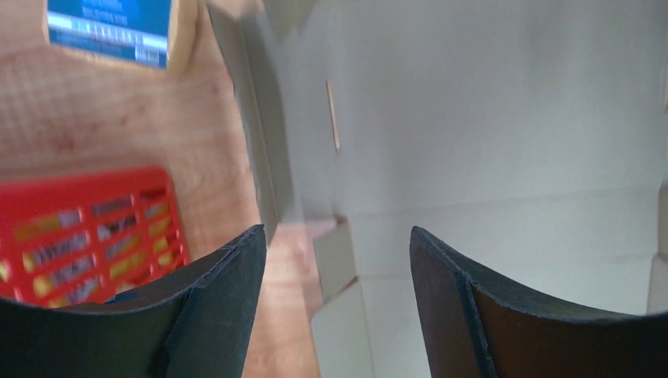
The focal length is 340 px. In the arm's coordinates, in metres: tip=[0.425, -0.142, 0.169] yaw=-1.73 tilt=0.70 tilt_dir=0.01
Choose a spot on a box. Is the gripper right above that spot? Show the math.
Box: pixel (462, 118)
Where the gripper would land: (361, 176)
Offset right in the image ≈ 0.082 m
Offset up in the image ≈ 0.052 m
Image right, in the arm's axes = (cos(yaw), sin(yaw)) = (cos(-1.73), sin(-1.73)) = (-0.159, -0.987)
Image up, in the arm's axes = (-sin(yaw), cos(yaw)) = (0.987, -0.159)
Move = offset right · image right + offset up · image up = 0.082 · (-0.159, -0.987) + 0.052 · (0.987, -0.159) = (0.038, -0.089) m
Target = tip + move = (0.425, -0.142) + (0.038, -0.089) = (0.463, -0.231) m
Length of the move = √(0.038² + (-0.089)²) = 0.097 m
Lined up (within 0.02 m)? 0.097 ≥ 0.02, so no
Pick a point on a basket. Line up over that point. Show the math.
Basket: pixel (94, 240)
Where the gripper would land: (361, 176)
Offset right in the image ≈ -0.159 m
Offset up in the image ≈ -0.029 m
Image right, in the arm's axes = (cos(yaw), sin(yaw)) = (cos(-1.73), sin(-1.73)) = (-0.159, -0.987)
Image up, in the arm's axes = (-sin(yaw), cos(yaw)) = (0.987, -0.159)
Move = offset right · image right + offset up · image up = -0.159 · (-0.159, -0.987) + (-0.029) · (0.987, -0.159) = (-0.003, 0.162) m
Target = tip + move = (0.425, -0.142) + (-0.003, 0.162) = (0.422, 0.020) m
Length of the move = √((-0.003)² + 0.162²) = 0.162 m
Lined up before moving (within 0.02 m)? 0.162 ≥ 0.02, so no
